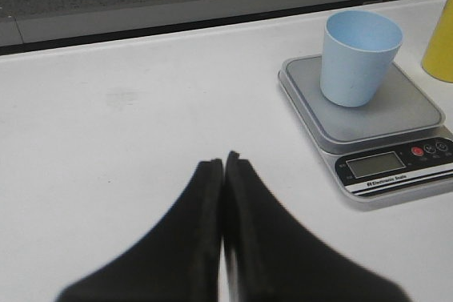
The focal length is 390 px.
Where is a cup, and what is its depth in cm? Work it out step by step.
Position in the image: (362, 40)
Opposite edges: (354, 107), (366, 11)
Size in pixels = √((366 − 354)² + (107 − 11)²) = 97 px
Physical size ≈ 10.2 cm
Distance = focal length × physical size / size in pixels = 390 × 10.2 / 97 = 41.0 cm
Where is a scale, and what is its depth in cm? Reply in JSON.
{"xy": [388, 151], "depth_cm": 40.5}
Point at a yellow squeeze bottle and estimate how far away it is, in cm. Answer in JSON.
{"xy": [450, 58], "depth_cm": 49.6}
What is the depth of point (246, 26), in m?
0.622
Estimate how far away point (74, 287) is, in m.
0.058
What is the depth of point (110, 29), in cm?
58.2
